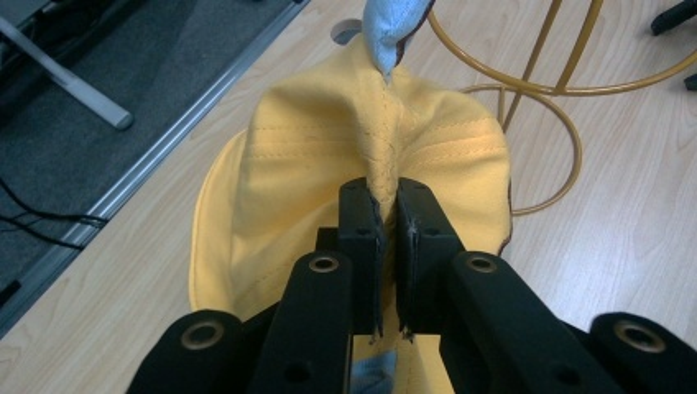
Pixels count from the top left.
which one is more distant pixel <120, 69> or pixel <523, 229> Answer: Pixel <120, 69> is deeper.
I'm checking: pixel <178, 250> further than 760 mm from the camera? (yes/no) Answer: no
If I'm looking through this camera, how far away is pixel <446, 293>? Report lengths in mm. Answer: About 76 mm.
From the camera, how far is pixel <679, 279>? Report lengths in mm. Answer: I'd estimate 301 mm.
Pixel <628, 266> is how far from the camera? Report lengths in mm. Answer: I'd say 311 mm.
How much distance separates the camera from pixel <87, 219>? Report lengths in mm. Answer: Estimated at 1130 mm.
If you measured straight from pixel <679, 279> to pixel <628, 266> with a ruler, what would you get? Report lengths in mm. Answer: approx 38 mm
